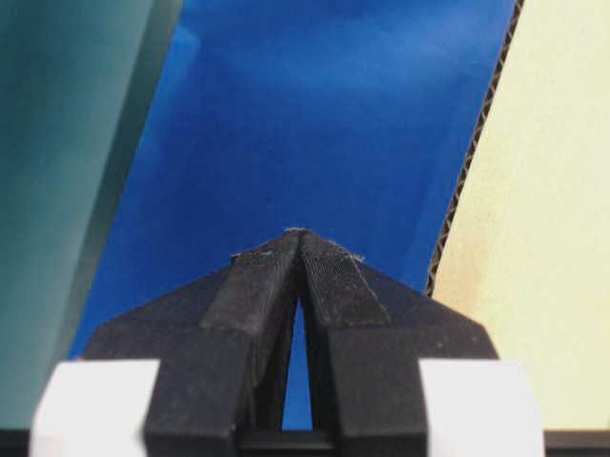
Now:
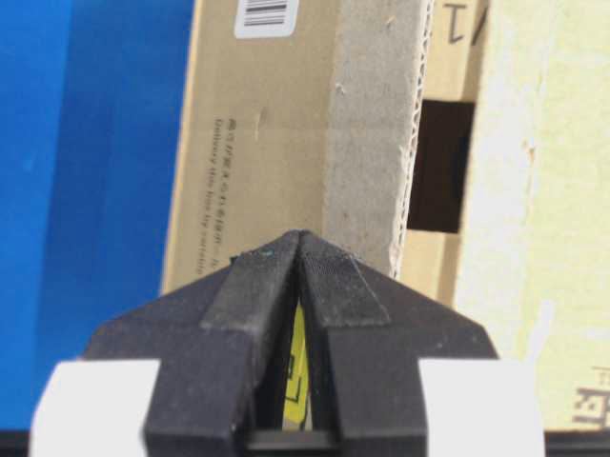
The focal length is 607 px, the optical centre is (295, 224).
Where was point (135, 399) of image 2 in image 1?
on the gripper
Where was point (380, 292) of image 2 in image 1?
on the gripper
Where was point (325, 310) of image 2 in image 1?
on the gripper
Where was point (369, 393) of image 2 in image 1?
on the gripper
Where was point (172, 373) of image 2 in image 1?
on the gripper
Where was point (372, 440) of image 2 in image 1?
on the gripper
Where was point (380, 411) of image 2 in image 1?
on the gripper
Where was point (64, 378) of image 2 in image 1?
on the gripper
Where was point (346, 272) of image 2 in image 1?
on the gripper
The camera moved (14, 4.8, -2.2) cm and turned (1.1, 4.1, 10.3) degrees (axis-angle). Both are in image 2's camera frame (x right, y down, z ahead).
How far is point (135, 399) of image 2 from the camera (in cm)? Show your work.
In image 1: it moves with the camera, so can't triangulate
Estimated depth: about 6.6 cm
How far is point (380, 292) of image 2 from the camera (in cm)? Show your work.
In image 1: it moves with the camera, so can't triangulate
Estimated depth: about 9.7 cm
